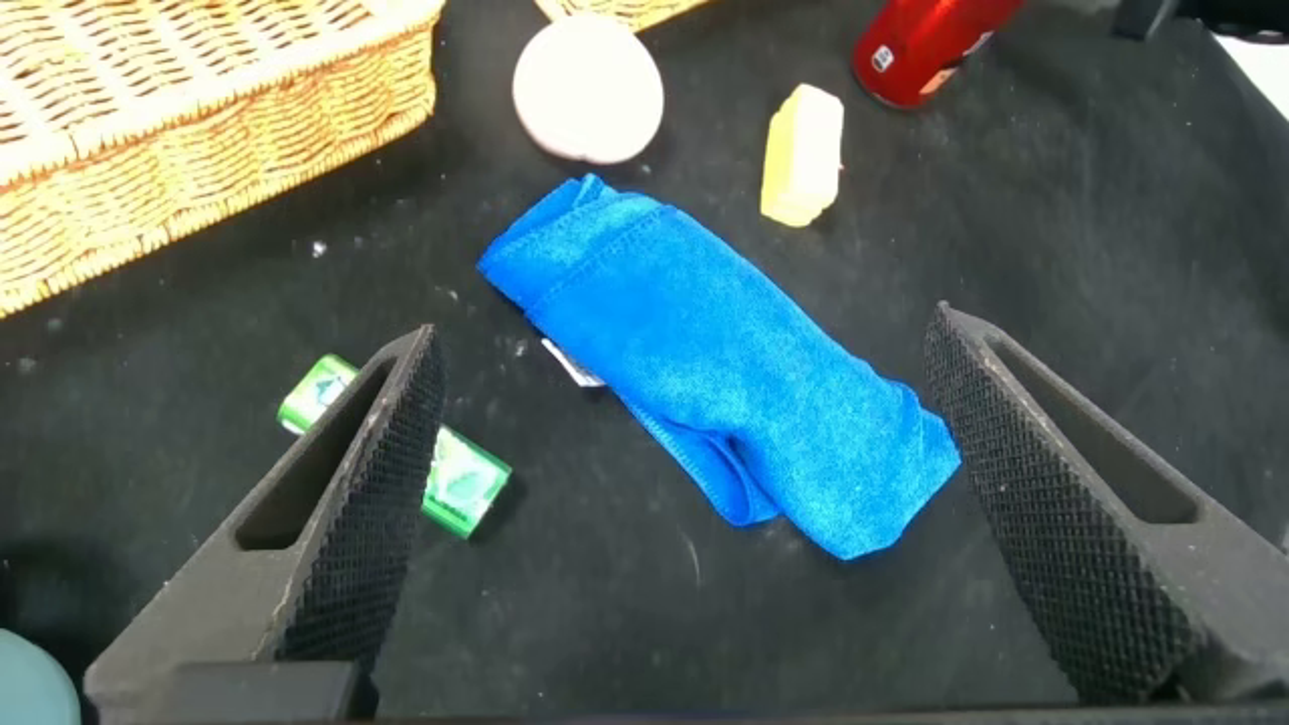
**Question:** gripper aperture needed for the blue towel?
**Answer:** 8.1 cm, roughly.

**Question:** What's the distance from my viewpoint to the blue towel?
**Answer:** About 24.6 cm.

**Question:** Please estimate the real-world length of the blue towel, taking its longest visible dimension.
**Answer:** 19.6 cm.

